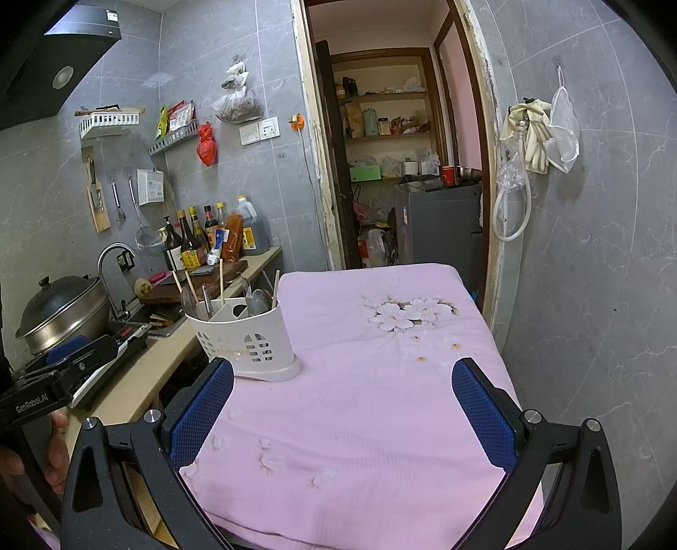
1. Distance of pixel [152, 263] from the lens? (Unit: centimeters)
about 92.2 centimeters
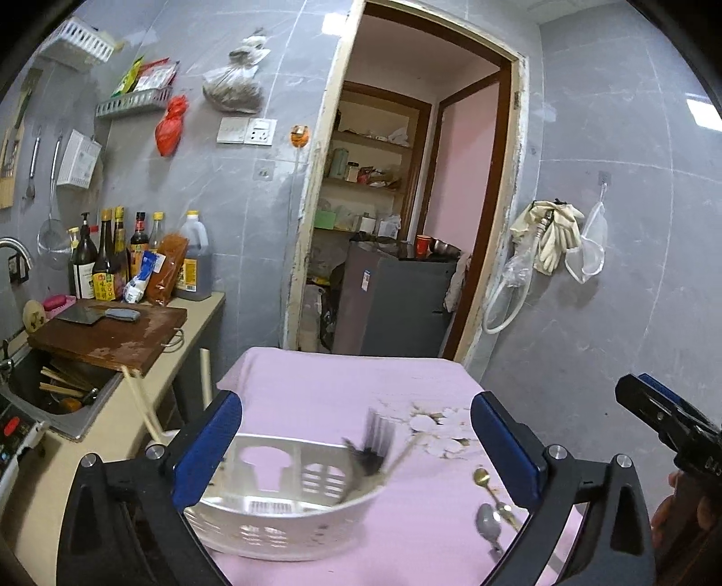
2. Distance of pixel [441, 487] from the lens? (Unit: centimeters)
about 30.6 centimeters
